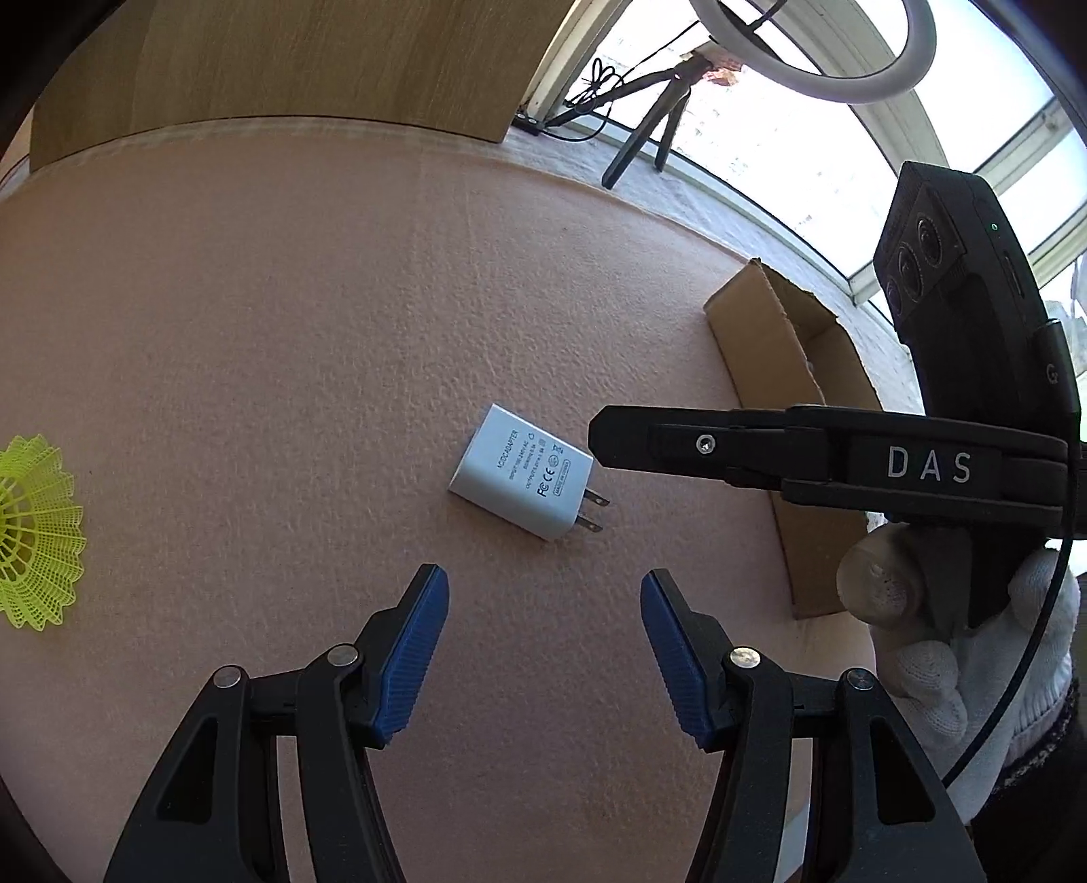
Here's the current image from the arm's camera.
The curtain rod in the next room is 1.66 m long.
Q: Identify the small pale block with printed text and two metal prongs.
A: It is an AC/DC power adapter.
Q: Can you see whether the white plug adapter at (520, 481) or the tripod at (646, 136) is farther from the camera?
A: The tripod
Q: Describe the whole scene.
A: A white power adapter lies on a brownish-pink surface, in front of a black gripper with blue pads. On the right, a gloved hand holds a black device marked DAS near an open cardboard box, and part of a yellow, lacy-looking object shows on the left. Behind them are a wooden panel, a small black tripod and bright windows.
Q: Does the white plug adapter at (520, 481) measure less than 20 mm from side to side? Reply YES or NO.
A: NO
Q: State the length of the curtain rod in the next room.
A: The curtain rod in the next room is 1.66 m long.
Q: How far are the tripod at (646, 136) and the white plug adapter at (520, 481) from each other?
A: ~391 mm
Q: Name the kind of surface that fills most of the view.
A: A textured, brownish-pink covered surface
